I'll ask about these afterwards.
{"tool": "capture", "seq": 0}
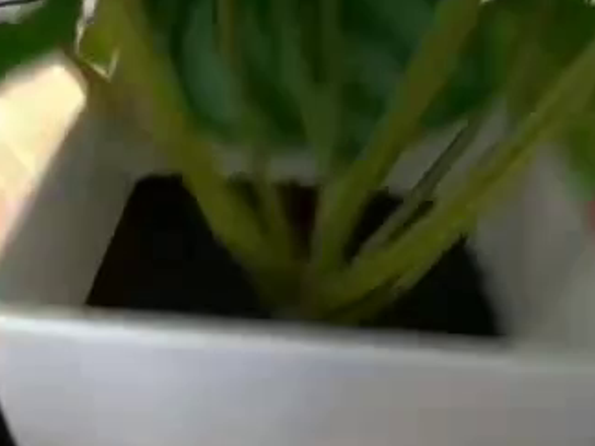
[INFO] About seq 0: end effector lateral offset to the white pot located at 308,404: 0.6 centimeters to the left
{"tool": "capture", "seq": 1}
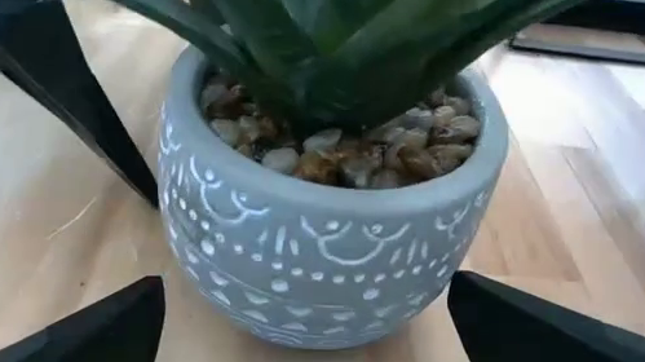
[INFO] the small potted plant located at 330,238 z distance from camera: 8.5 centimeters
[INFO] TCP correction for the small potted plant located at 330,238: 0.1 centimeters to the right and 2.4 centimeters up
